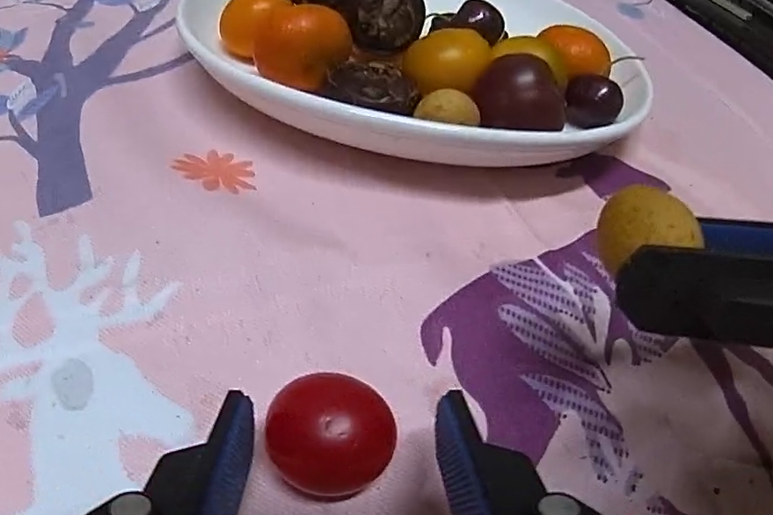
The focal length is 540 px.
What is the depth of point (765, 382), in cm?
16.0
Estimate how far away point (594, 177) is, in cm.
22.9
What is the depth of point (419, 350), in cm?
16.1
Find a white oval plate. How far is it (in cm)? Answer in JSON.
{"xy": [254, 82], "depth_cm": 18.9}
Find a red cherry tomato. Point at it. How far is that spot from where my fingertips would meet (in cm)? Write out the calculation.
Where the fingertips would meet: at (341, 414), depth ≈ 13.1 cm
Red cherry tomato: at (331, 436), depth ≈ 11.7 cm
Forward = object depth - fingertip depth = 11.7 - 13.1 = -1.4 cm
Right of the fingertips ≈ -0.2 cm
Down from the fingertips ≈ 0.1 cm
Distance = sqrt(forward^2 + right^2 + down^2) = sqrt((-1.4)^2 + (-0.2)^2 + 0.1^2) = 1.4 cm
